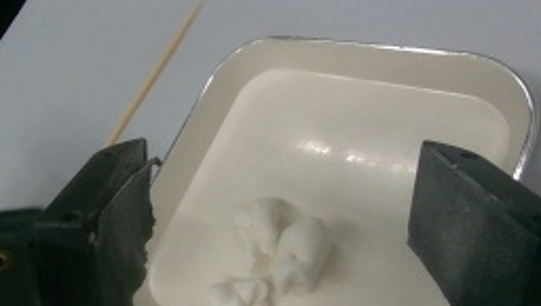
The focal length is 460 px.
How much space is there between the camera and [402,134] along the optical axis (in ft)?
0.644

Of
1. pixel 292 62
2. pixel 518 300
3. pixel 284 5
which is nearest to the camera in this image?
pixel 518 300

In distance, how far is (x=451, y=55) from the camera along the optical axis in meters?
0.182

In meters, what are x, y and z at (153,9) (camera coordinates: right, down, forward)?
(-0.089, -0.109, 0.342)

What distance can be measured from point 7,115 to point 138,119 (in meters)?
0.172

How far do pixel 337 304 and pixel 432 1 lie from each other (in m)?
0.146

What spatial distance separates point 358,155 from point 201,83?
116 mm

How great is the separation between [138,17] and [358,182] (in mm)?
235

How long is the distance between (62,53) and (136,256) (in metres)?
0.352

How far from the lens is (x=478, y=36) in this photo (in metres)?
0.202

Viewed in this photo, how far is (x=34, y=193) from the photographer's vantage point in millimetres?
308

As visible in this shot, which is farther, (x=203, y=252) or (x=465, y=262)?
(x=203, y=252)

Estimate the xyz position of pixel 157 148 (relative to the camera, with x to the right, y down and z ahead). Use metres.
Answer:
(-0.067, -0.003, 0.267)

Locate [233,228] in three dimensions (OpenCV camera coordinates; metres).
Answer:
(-0.018, 0.036, 0.215)

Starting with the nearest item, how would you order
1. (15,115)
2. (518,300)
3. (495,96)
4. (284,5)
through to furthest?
(518,300) < (495,96) < (284,5) < (15,115)

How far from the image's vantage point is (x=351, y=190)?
195 mm

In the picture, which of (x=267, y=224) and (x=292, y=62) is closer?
(x=267, y=224)

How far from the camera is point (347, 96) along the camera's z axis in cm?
21.8

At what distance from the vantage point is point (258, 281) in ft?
0.619

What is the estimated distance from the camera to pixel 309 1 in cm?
26.3

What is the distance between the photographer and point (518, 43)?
19.2 centimetres

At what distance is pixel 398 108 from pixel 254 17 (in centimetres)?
11.8

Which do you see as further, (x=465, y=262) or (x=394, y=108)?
(x=394, y=108)
